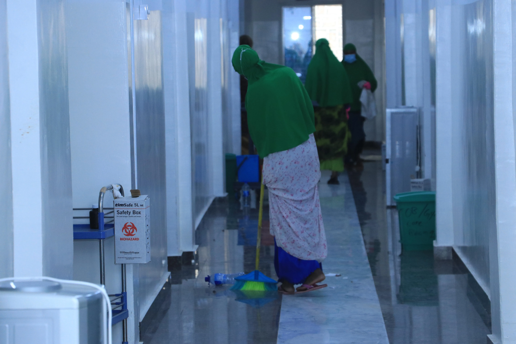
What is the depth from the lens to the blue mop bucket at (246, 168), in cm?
1572.0
